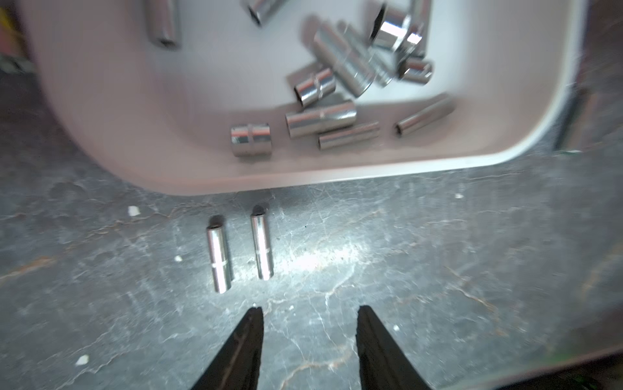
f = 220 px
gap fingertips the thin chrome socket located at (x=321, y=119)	4 inches
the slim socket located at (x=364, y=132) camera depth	6 inches
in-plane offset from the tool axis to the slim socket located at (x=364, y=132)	Right: 2 inches, up: 2 inches
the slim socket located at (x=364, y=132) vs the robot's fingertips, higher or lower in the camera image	Higher
